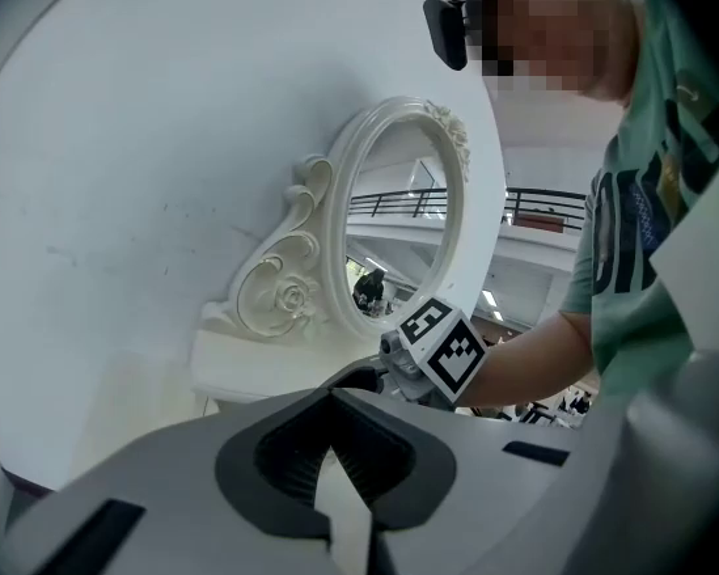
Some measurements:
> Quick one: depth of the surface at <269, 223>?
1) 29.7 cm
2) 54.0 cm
1)
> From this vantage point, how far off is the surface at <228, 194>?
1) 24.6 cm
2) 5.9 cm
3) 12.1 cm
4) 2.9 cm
1)
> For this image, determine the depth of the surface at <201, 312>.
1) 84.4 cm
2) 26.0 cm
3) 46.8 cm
2)
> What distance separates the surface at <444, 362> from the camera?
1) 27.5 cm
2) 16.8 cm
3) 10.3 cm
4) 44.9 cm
2)
